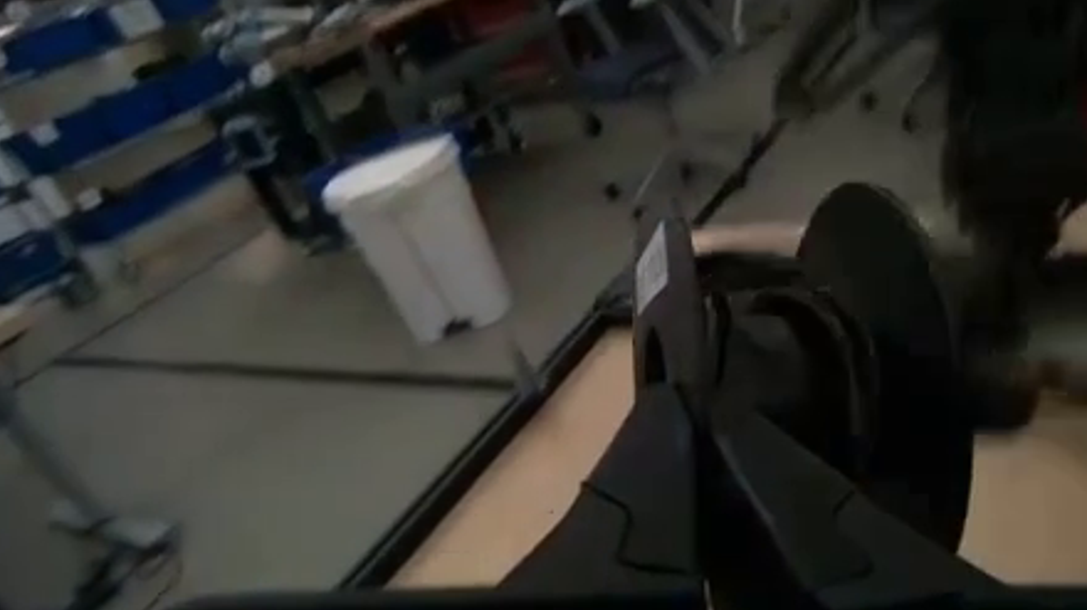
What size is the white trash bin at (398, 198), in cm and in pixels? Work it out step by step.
Real size ≈ 65.2 cm
Edges: (383, 153), (448, 335)
Size in the image = √((448 − 383)² + (335 − 153)²) = 193 px
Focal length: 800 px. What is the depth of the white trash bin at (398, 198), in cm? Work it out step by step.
Distance from the camera = focal length × real size ÷ size in the image = 800 × 65.2 ÷ 193 = 270.3 cm
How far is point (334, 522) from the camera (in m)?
2.04
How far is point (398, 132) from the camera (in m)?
3.47
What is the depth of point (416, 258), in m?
2.62
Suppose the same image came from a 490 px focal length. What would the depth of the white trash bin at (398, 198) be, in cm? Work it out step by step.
Distance from the camera = focal length × real size ÷ size in the image = 490 × 65.2 ÷ 193 = 165.5 cm
